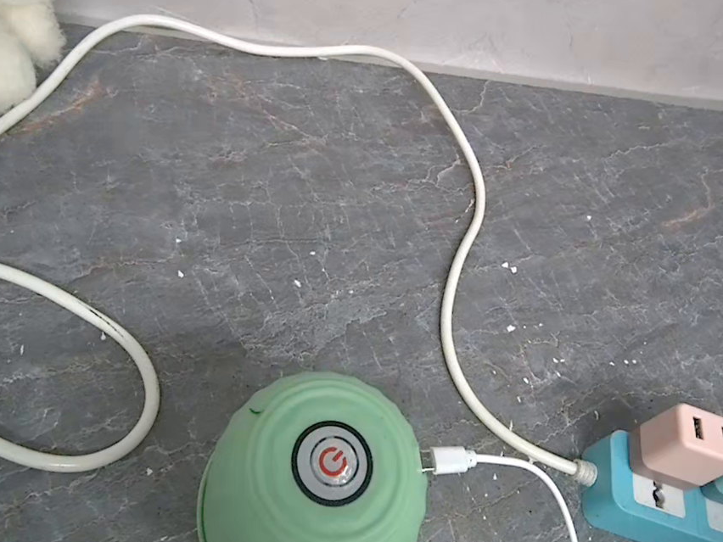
Input: Quick one: depth of the spot at pixel (172, 26) (mm)?
Output: approximately 480 mm
Input: From this vantage point, how far off is the spot at pixel (700, 47) (mm)?
Output: approximately 650 mm
Input: The spot at pixel (229, 45) vs the spot at pixel (305, 397): is the first one farther from the camera? Yes or no?
Output: yes
Input: Camera-to-spot at pixel (385, 449) range (mm)?
Output: approximately 206 mm
